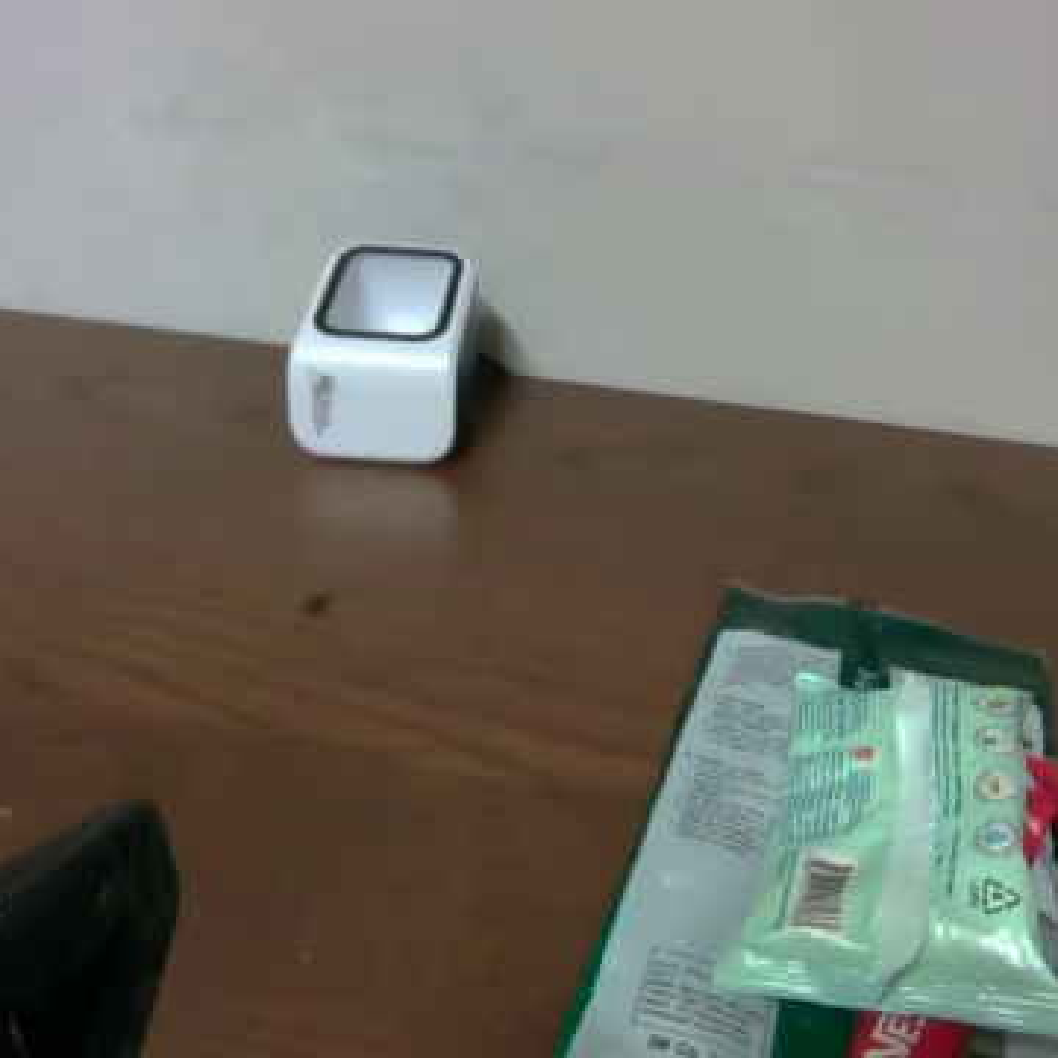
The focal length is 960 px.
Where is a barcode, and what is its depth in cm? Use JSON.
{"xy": [827, 871], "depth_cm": 26.6}
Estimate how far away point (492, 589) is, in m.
0.427
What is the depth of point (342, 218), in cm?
60.6
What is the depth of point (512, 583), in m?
0.430
